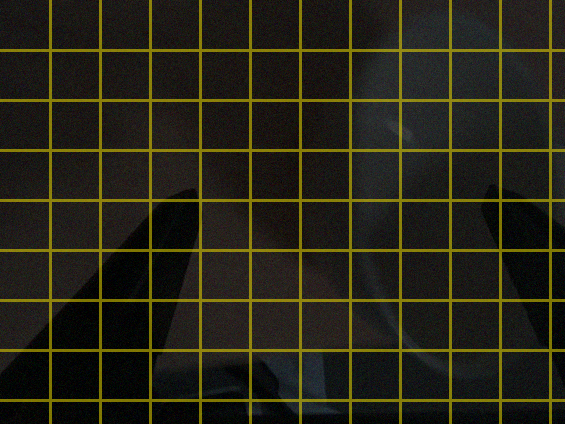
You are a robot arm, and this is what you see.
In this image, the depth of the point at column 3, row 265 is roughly 0.125 metres.
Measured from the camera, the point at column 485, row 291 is 0.178 metres away.
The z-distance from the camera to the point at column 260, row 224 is 0.174 metres.
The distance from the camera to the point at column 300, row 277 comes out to 0.184 metres.
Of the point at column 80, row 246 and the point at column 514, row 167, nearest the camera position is the point at column 80, row 246.
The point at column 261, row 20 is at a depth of 0.182 metres.
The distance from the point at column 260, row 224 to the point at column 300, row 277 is 0.033 metres.
